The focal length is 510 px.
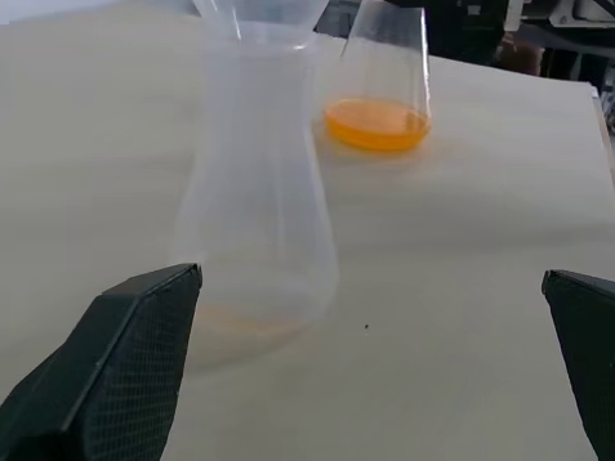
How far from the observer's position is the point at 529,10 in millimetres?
327

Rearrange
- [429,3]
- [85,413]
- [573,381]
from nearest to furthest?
1. [85,413]
2. [573,381]
3. [429,3]

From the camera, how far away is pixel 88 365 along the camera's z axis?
63 mm

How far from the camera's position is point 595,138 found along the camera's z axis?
51.9 cm

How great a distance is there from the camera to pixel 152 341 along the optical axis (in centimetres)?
7.6

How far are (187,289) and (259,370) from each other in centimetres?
12.9

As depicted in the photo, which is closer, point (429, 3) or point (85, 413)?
point (85, 413)

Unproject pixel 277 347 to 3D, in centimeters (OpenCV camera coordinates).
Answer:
(-1.3, 5.2, 22.5)

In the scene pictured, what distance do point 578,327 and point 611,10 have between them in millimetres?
310

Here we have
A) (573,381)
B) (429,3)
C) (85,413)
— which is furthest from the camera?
(429,3)

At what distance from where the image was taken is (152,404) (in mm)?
75

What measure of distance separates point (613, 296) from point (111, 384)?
74 millimetres

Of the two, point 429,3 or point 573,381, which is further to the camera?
point 429,3

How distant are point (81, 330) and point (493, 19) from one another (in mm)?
337

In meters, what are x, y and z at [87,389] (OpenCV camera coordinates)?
(-0.026, 0.019, 0.060)

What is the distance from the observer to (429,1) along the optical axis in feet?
1.090

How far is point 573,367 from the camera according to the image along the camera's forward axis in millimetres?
87

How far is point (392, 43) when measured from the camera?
0.363 m

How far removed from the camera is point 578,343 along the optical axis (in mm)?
85

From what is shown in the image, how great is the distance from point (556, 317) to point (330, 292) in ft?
0.555

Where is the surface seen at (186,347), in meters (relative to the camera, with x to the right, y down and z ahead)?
(-0.022, 0.022, 0.095)

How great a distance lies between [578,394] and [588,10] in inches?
12.51

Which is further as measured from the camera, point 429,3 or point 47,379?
point 429,3
